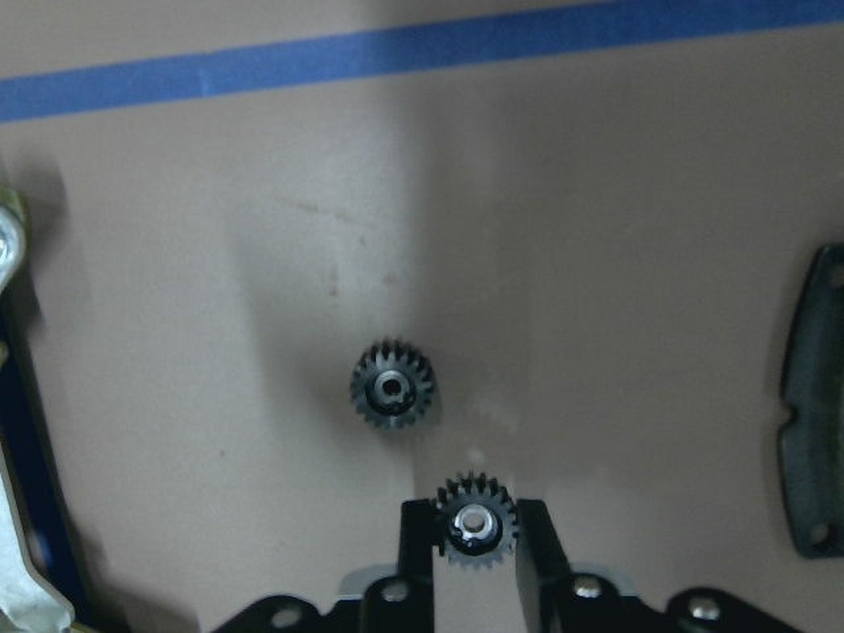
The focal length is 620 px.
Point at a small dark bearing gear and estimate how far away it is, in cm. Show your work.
Pixel: (391, 385)
Edge pixels: (369, 420), (416, 349)
Apparent size = √((416 − 369)² + (420 − 349)²) = 85 px
Real size ≈ 2.2 cm
Depth = focal length × real size ÷ apparent size = 620 × 2.2 ÷ 85 = 16.0 cm
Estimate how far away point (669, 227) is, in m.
0.16
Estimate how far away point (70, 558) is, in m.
0.19
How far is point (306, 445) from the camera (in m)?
0.18
